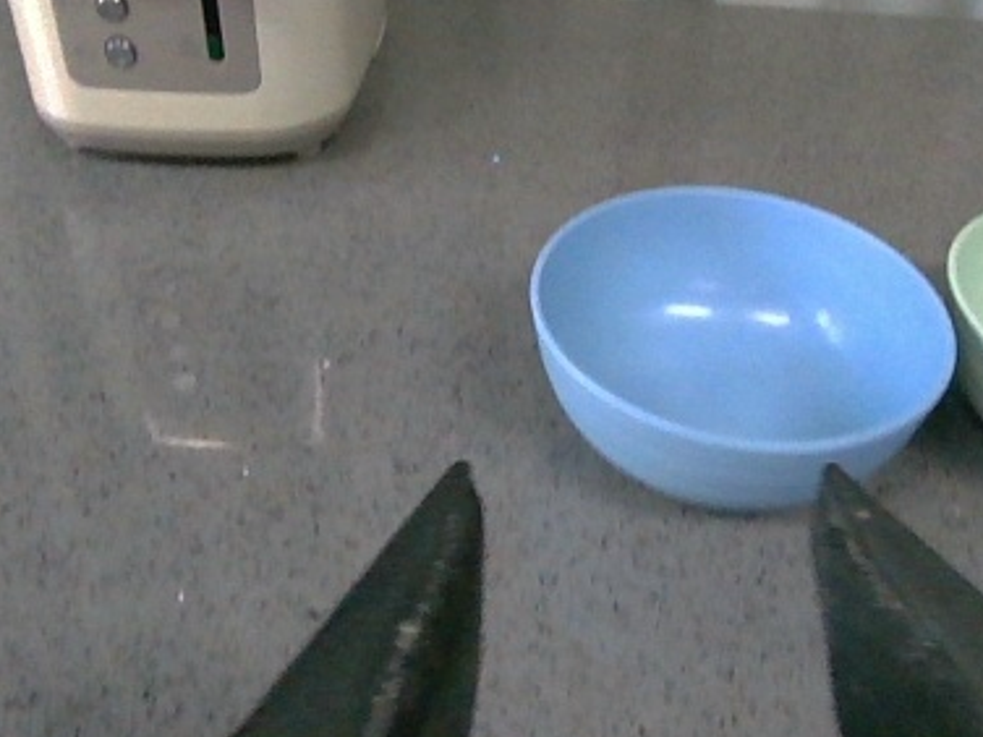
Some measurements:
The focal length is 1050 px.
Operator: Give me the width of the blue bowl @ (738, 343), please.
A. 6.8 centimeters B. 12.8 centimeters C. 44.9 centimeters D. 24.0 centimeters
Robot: B.
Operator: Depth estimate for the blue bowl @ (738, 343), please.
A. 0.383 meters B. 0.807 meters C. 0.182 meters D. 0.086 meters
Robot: A.
